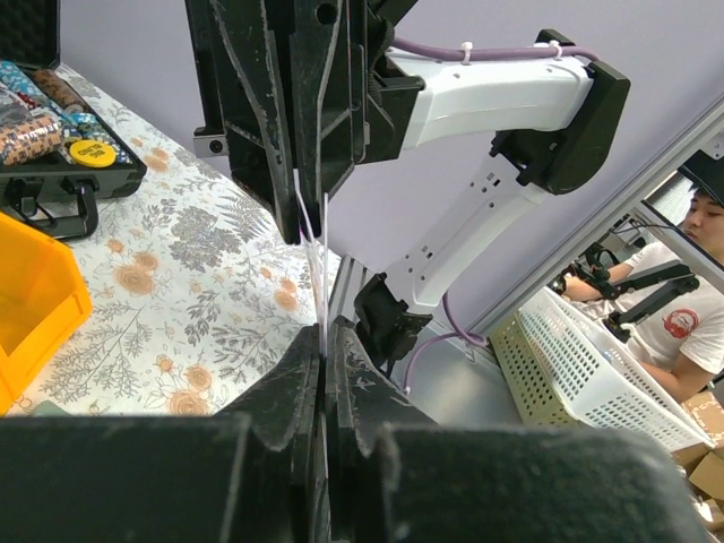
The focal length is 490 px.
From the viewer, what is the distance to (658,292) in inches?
53.06

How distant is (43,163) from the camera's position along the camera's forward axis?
519 millimetres

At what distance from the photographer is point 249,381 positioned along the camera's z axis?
1.774 feet

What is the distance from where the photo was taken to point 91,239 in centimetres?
54.3

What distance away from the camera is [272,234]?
820 millimetres

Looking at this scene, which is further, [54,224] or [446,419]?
[446,419]

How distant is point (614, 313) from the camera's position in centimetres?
138.7

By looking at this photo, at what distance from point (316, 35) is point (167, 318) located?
0.44 metres

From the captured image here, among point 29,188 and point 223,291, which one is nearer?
point 29,188

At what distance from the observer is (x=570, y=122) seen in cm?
45.8

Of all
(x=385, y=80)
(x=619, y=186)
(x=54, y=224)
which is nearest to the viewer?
(x=385, y=80)

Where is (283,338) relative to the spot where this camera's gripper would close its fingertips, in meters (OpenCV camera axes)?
(-0.094, 0.068, 0.488)

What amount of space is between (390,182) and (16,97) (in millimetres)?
561

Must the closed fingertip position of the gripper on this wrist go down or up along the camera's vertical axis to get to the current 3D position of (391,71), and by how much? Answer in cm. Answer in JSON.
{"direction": "up", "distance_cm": 15.6}

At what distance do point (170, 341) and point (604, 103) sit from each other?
481mm

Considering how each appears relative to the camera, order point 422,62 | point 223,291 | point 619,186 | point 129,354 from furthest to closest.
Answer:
1. point 619,186
2. point 223,291
3. point 129,354
4. point 422,62

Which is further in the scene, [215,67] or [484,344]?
[484,344]

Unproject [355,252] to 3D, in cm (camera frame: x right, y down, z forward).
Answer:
(-1.4, -3.6, 94.4)

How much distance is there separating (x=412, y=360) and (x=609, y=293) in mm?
860

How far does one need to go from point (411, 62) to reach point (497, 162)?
192 millimetres

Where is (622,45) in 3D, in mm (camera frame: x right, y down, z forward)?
(384, -334, 740)

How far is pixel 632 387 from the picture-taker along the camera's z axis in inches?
29.03

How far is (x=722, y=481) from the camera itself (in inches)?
104.90

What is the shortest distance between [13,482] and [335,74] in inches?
7.81

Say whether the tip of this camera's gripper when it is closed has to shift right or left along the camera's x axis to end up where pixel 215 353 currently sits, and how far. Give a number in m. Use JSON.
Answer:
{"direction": "left", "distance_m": 0.155}

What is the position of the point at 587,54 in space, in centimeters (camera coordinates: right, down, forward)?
(20.3, -19.5, 45.0)

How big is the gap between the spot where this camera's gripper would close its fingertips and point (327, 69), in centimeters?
9.6
